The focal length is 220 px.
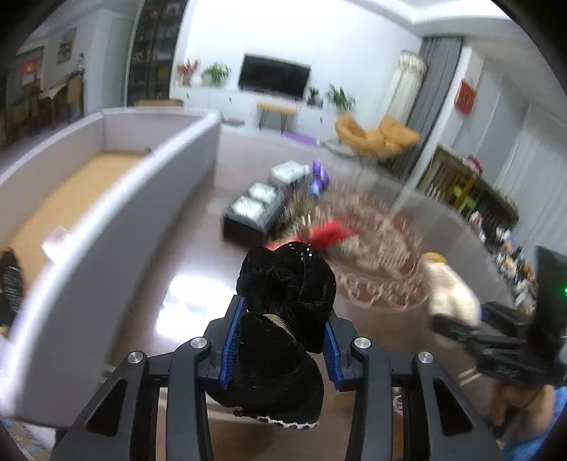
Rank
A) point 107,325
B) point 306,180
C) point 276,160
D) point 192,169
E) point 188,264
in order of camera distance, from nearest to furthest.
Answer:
1. point 107,325
2. point 188,264
3. point 192,169
4. point 306,180
5. point 276,160

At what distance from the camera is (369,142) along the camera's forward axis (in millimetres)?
1853

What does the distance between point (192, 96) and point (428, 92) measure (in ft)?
10.46

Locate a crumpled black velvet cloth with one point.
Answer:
(284,326)

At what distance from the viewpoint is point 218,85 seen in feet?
7.80

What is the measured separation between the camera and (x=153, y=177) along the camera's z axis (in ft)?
0.58

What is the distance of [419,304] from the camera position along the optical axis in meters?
0.28

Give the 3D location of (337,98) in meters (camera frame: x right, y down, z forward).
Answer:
(0.817, -2.016, 2.439)

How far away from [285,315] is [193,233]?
0.724 feet

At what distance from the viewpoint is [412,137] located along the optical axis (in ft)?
6.05

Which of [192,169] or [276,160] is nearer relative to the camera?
[192,169]

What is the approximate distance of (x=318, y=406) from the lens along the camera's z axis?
76 millimetres

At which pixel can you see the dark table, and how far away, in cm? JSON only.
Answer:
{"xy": [198, 255], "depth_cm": 25.2}

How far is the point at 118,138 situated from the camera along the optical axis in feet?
1.17

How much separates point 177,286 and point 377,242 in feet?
1.07

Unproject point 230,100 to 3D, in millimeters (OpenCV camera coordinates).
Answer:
(-641, -1938, 2423)

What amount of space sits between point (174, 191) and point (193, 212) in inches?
2.39

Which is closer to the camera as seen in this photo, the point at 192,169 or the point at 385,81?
the point at 192,169

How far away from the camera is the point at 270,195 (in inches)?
12.39
